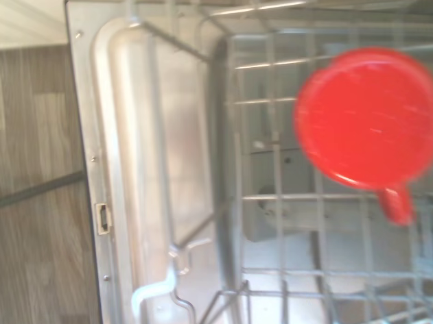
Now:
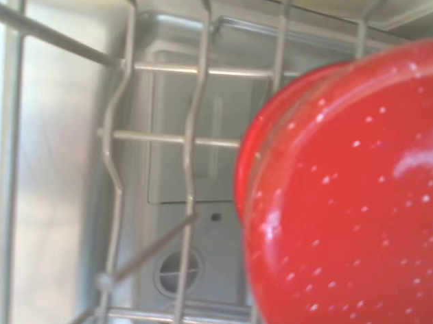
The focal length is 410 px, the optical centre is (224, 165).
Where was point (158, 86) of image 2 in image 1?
[240, 80]
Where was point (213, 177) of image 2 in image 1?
[282, 134]
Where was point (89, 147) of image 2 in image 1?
[205, 123]
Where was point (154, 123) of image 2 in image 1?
[240, 104]
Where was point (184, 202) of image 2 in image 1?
[266, 150]
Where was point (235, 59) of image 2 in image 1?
[285, 54]
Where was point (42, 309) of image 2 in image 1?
[191, 225]
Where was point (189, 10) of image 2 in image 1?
[252, 28]
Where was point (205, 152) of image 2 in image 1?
[274, 118]
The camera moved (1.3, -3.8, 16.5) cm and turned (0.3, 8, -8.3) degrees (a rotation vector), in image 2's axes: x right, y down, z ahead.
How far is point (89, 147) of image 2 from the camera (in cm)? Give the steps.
Same point in image 1: (205, 123)
Lens distortion: small
With the camera's turn undone = (205, 123) rotated by (-0.3, -8, 8.3) degrees = (153, 118)
Parallax in x = 153 - 89 = 64 px
Pixels from centre = 153 - 224 = -71 px
Depth = (focal length × move right - pixels from centre × move ahead) / parallax = (410 × 1.3 - (-71) × 16.5) / 64 = (533 - (-1171.5)) / 64 = 1704.5 / 64 = 26.6 cm
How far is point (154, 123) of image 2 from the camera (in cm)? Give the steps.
Same point in image 1: (240, 104)
Lens distortion: small
With the camera's turn undone = (240, 104) rotated by (-0.3, -8, 8.3) degrees = (191, 105)
Parallax in x = 191 - 154 = 37 px
Pixels from centre = 191 - 224 = -33 px
Depth = (focal length × move right - pixels from centre × move ahead) / parallax = (410 × 1.3 - (-33) × 16.5) / 37 = (533 - (-544.5)) / 37 = 1077.5 / 37 = 29.1 cm
